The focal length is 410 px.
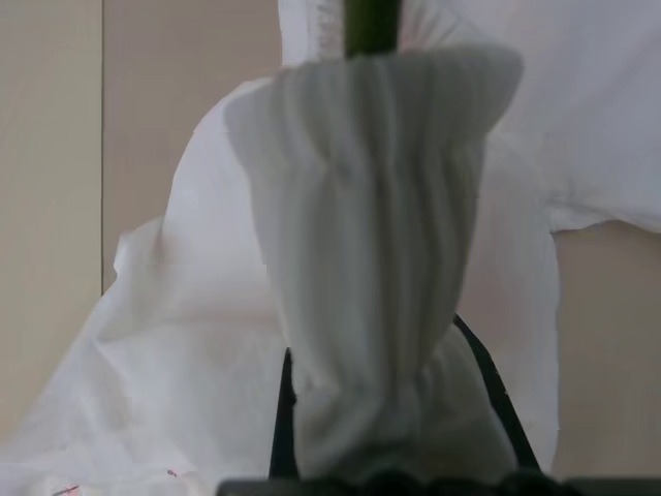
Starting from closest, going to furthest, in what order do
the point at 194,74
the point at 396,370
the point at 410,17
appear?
the point at 396,370 → the point at 410,17 → the point at 194,74

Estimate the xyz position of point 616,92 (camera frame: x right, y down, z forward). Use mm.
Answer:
(93, -51, 131)

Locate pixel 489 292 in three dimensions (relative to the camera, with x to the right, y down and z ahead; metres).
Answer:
(0.054, 0.015, 0.139)

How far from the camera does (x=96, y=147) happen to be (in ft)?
0.773

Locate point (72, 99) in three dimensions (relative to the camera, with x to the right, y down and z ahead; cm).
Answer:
(-15.9, -9.2, 24.9)

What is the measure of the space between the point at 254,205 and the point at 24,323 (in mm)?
243

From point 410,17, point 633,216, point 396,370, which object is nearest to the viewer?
point 396,370

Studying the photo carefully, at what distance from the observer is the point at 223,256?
6.69 inches

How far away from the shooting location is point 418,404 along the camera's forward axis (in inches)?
2.44

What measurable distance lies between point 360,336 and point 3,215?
298 mm

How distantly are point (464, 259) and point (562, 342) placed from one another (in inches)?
3.70

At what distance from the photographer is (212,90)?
0.680 ft

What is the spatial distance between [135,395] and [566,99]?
0.658 ft

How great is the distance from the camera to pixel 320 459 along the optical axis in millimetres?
60

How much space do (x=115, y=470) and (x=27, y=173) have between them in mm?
196

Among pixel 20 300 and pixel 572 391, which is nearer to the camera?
pixel 572 391

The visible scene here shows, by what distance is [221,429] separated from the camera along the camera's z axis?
0.528ft

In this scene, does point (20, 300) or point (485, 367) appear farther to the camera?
point (20, 300)

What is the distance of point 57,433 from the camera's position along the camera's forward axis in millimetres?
182

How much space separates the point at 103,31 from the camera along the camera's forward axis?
0.803ft

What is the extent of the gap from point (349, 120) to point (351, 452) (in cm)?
4.9

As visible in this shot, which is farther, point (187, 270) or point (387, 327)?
point (187, 270)

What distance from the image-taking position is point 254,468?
158 millimetres
